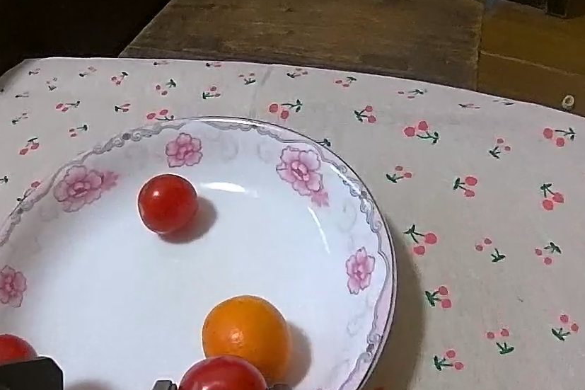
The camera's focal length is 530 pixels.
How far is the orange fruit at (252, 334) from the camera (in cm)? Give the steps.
Physical span: about 3.4 cm
Opposite edges: (207, 315), (290, 351)
Span in the image = sqrt((290 - 207)^2 + (351 - 315)^2) = 90 px
Distance from the camera = focal length * physical span / span in the image = 530 * 3.4 / 90 = 20.0 cm
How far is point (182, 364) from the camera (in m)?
0.218
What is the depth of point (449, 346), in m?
0.203
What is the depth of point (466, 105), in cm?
26.6
